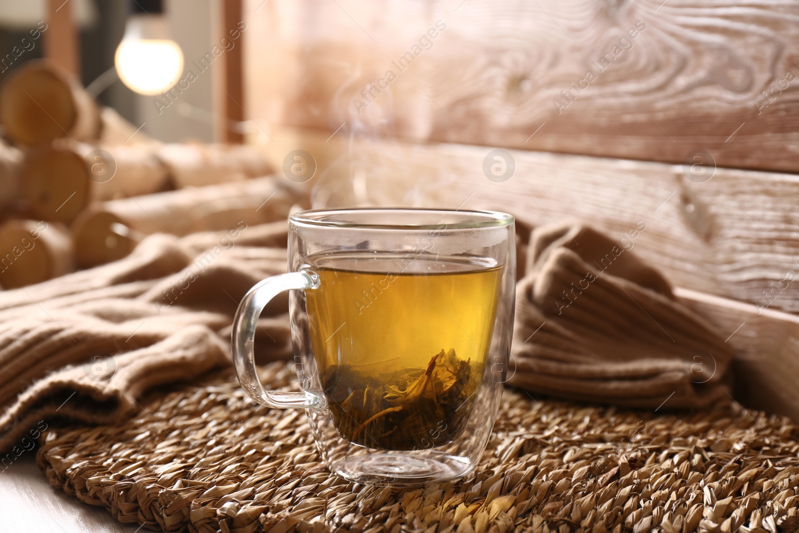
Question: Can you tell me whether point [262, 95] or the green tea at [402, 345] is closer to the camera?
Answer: the green tea at [402, 345]

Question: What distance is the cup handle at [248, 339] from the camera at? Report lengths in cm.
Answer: ~38.7 cm

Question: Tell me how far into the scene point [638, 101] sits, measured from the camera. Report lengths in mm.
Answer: ~565 mm

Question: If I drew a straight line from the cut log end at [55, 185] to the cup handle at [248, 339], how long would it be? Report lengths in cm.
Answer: ~43.0 cm

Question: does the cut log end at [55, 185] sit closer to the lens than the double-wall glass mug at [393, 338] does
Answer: no

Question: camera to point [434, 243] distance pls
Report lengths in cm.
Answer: ~38.3 cm

